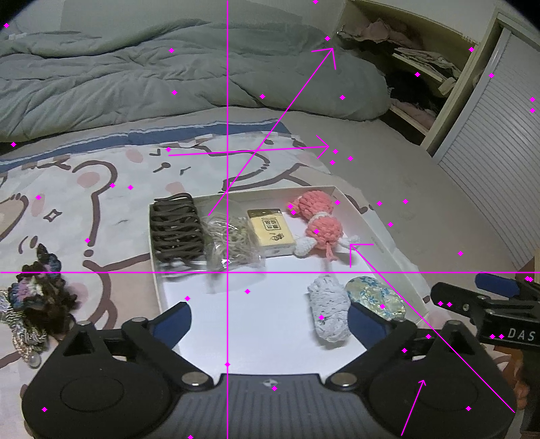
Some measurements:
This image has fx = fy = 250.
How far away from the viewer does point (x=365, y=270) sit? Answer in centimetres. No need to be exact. 38
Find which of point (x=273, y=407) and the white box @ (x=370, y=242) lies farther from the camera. white box @ (x=370, y=242)
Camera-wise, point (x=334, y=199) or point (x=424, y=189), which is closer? point (x=334, y=199)
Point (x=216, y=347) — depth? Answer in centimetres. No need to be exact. 26
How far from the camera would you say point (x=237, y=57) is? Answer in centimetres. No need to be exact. 66
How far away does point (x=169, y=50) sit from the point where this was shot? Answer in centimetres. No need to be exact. 61
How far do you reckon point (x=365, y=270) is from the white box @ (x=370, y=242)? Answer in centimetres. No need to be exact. 5
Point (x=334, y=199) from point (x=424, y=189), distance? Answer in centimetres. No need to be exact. 47
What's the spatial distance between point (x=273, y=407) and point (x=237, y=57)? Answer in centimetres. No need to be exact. 90
